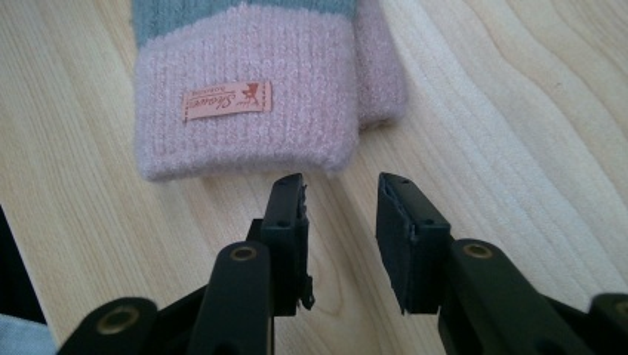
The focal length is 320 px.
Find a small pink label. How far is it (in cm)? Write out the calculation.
Position in the image: (225, 101)
Endpoints: (182, 104), (270, 95)
Apparent size = √((270 − 182)² + (104 − 95)²) = 88 px
Actual size ≈ 3.2 cm
Distance from the camera = focal length × actual size / apparent size = 320 × 3.2 / 88 = 11.6 cm
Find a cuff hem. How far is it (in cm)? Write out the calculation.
Position in the image: (245, 157)
Endpoints: (137, 96), (356, 85)
Apparent size = √((356 − 137)² + (96 − 85)²) = 219 px
Actual size ≈ 8.0 cm
Distance from the camera = focal length × actual size / apparent size = 320 × 8.0 / 219 = 11.7 cm
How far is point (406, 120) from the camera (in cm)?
13.3
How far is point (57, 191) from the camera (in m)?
0.148
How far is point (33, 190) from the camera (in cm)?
14.9
